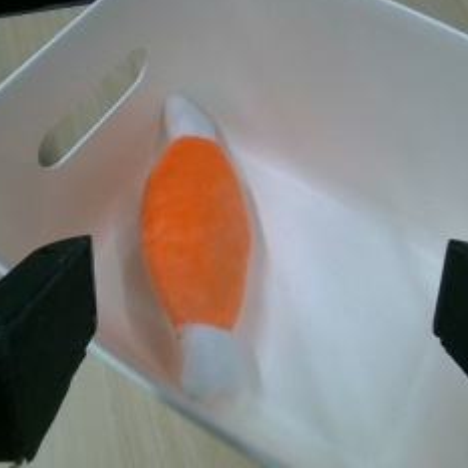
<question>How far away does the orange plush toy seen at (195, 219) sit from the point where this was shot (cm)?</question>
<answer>About 25.0 cm from the camera.</answer>
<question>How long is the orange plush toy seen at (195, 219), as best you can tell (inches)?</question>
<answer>Looks like 7.1 in.</answer>
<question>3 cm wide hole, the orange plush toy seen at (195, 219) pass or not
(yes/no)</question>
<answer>no</answer>
